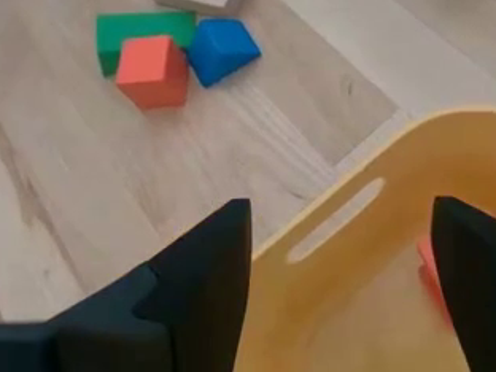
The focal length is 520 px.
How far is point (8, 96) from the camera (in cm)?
33.8
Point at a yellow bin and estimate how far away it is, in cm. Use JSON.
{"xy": [348, 350], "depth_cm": 22.7}
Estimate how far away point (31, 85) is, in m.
0.337
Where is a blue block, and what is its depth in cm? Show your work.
Pixel: (221, 48)
Opposite edges: (190, 63), (245, 30)
Apparent size = √((245 - 190)² + (63 - 30)²) = 64 px
Physical size ≈ 3.7 cm
Distance = focal length · physical size / apparent size = 520 · 3.7 / 64 = 30.1 cm
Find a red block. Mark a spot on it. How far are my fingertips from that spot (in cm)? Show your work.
Where the fingertips would meet: at (340, 217), depth ≈ 10.9 cm
Red block: at (151, 78), depth ≈ 27.9 cm
Ahead = object depth - fingertip depth = 27.9 - 10.9 = 17.0 cm
Right of the fingertips ≈ -8.6 cm
Down from the fingertips ≈ -4.6 cm
Distance = √(ahead² + right² + down²) = √(17.0² + (-8.6)² + (-4.6)²) = 19.6 cm
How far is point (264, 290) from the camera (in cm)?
18.9
